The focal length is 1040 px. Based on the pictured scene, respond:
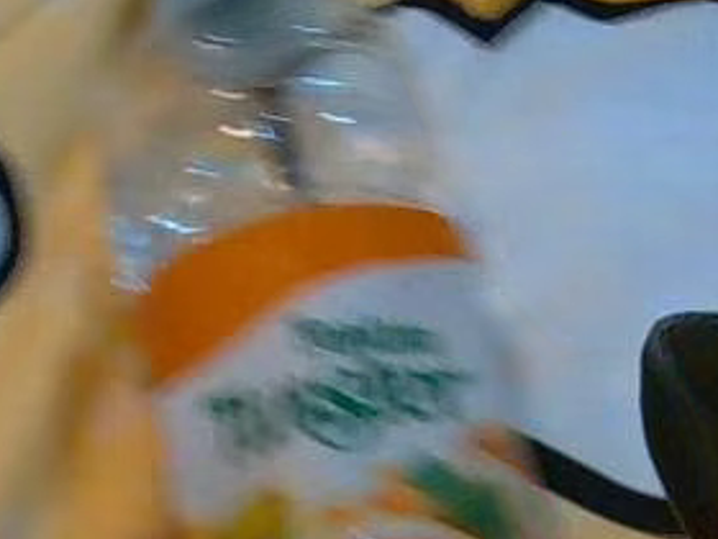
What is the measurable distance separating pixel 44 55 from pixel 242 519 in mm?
90

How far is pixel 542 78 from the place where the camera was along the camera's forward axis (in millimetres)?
178

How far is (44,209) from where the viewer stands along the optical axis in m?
0.151

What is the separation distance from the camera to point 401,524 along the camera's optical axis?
0.372 feet

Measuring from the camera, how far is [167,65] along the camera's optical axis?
0.168 meters

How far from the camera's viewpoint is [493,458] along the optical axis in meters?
0.124

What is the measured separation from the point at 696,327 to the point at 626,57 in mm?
94

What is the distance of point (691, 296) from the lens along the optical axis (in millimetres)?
155

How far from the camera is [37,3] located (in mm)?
176

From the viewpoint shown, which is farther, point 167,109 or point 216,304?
point 167,109

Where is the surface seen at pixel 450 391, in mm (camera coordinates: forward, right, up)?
(131, 11, -15)

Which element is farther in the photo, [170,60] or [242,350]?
[170,60]

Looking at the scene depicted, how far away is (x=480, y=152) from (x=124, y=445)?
72 millimetres

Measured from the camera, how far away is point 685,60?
0.605 ft

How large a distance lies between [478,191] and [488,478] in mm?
54

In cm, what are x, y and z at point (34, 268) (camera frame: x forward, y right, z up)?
(14.5, -4.7, 0.0)

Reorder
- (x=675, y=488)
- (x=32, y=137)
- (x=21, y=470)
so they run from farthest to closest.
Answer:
(x=32, y=137) → (x=21, y=470) → (x=675, y=488)
